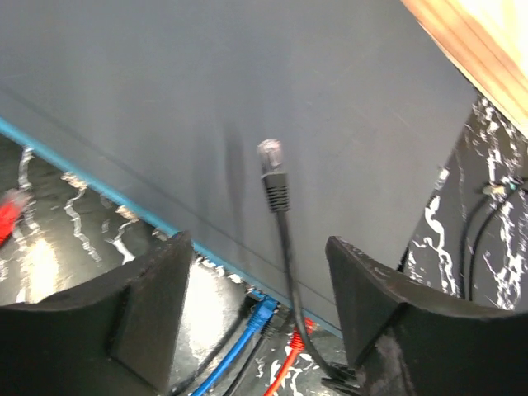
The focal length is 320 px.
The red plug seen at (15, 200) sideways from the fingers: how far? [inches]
left: 6.6 inches
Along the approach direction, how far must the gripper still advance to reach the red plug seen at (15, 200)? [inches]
2.2 inches
